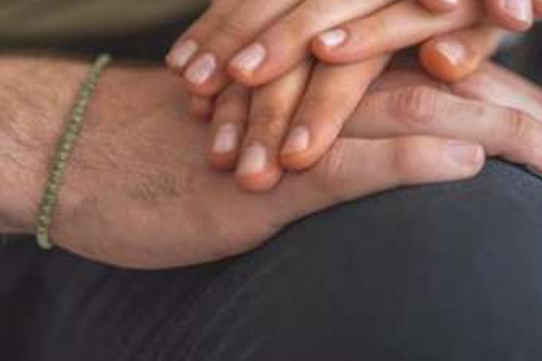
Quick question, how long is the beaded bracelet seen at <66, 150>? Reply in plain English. It measures roughly 6.4 centimetres.
